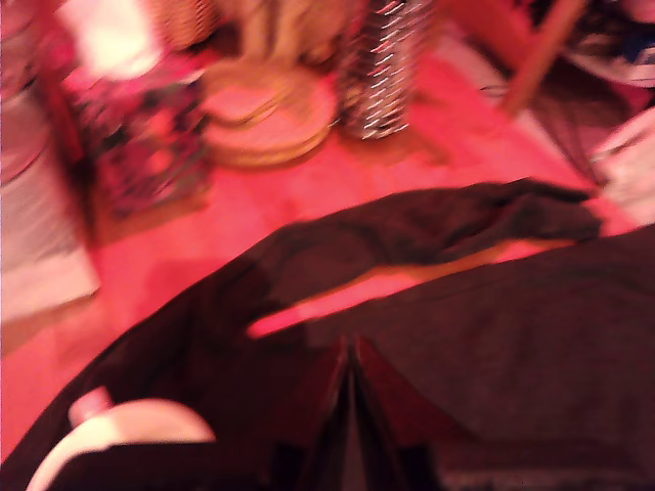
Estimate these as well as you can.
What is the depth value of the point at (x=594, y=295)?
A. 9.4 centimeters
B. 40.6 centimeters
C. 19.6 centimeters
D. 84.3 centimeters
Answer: B
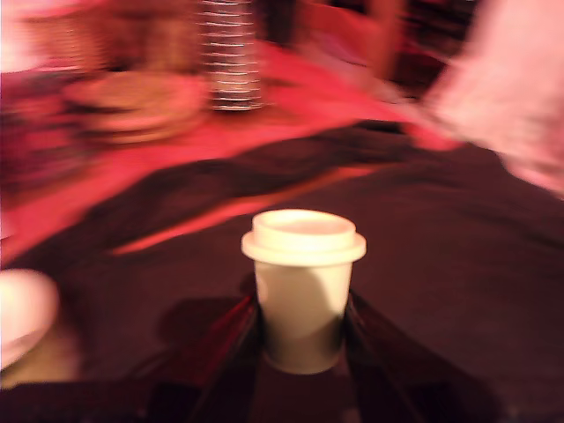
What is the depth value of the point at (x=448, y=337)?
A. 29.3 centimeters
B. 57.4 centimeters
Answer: A
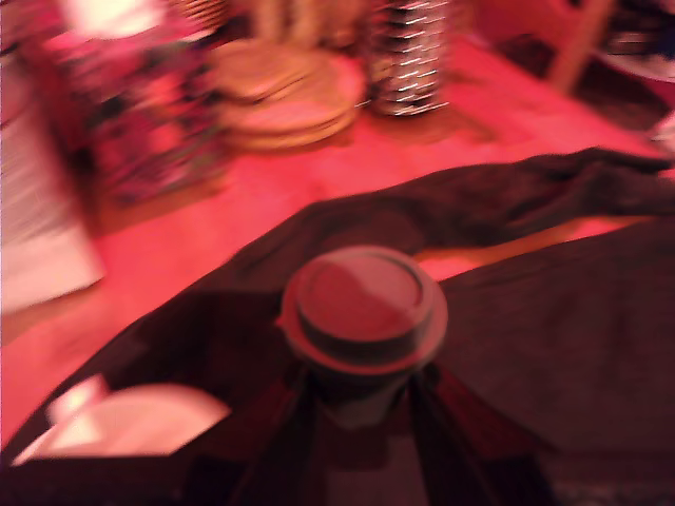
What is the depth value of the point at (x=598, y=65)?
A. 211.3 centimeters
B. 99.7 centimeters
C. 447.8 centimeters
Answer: A
